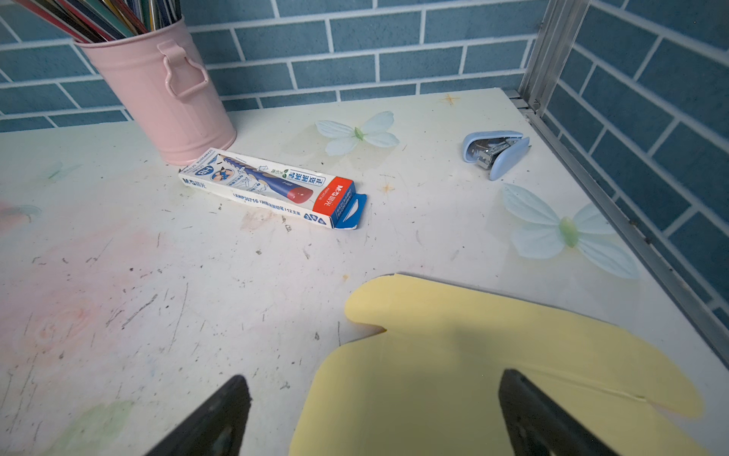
Which of the gripper's sides, left or right, faces the stapler at pixel <494, 151> from the wrist camera's view?

Right

After mirroring the image top-to-bottom, is the stapler at pixel <494, 151> on the left or right side?

Right

To slide the pink bucket at pixel <169, 98> away from the centre of the photo, which side of it should I push, left or right?

Right

